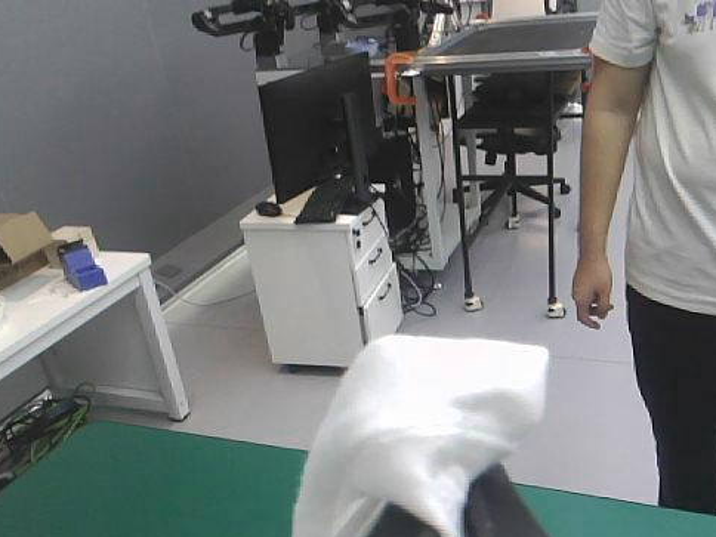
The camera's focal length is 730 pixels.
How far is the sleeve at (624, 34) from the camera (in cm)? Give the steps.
Physical size ~ 9.7 cm
Edge pixels: (593, 34), (656, 34)
Size in pixels = 656 - 593 = 63 px
Depth = focal length * physical size / size in pixels = 730 * 9.7 / 63 = 112.4 cm
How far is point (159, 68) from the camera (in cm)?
326.8
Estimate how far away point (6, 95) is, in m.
2.575
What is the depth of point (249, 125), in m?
3.954
